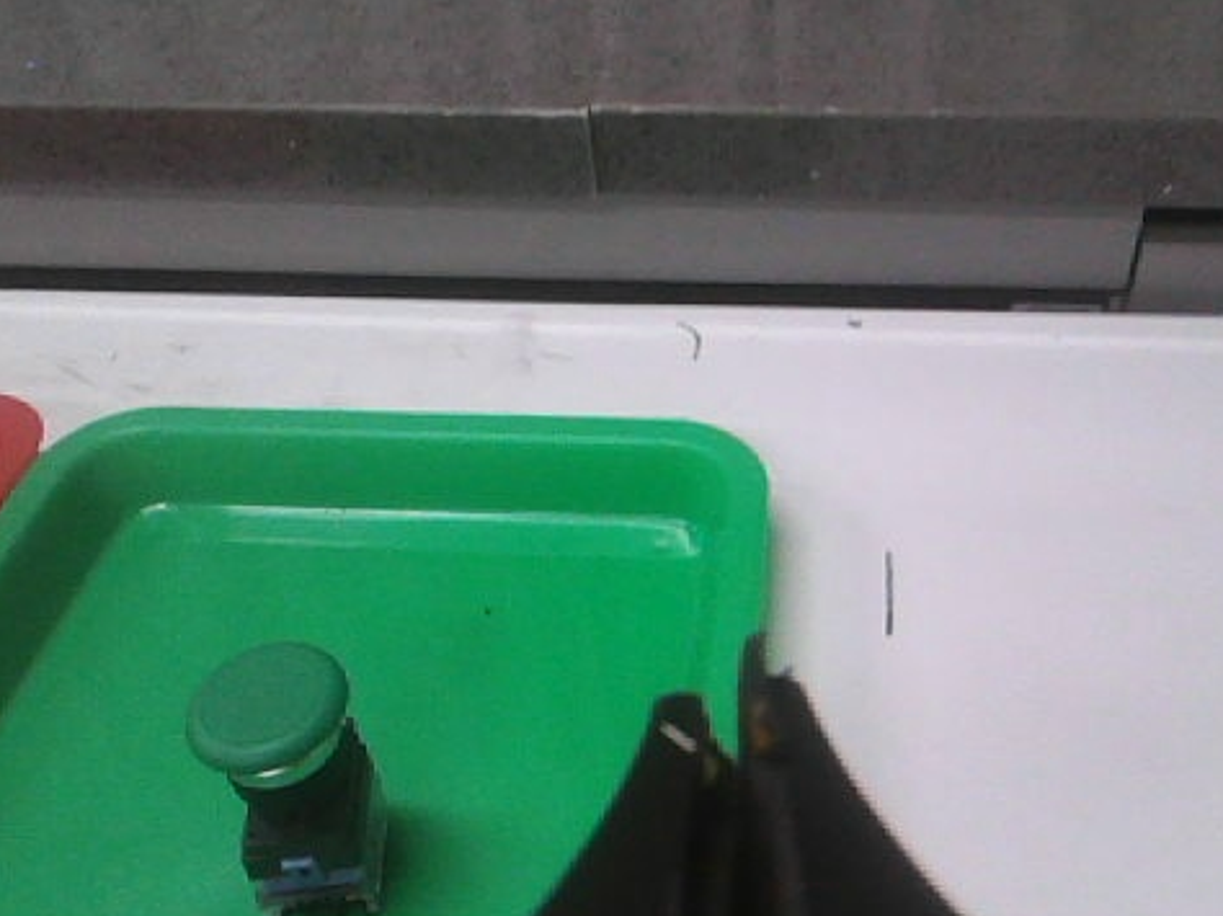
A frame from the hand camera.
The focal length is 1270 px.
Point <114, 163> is 6.9 cm above the work surface.
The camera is 31.9 cm above the work surface.
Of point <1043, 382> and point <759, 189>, point <1043, 382> is lower.
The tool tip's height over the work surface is 22.0 cm.
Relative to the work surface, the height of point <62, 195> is 4.9 cm.
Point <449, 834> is 0.0 cm above the work surface.
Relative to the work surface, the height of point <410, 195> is 5.5 cm.
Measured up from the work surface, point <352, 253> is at 2.0 cm.
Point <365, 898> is 1.7 cm above the work surface.
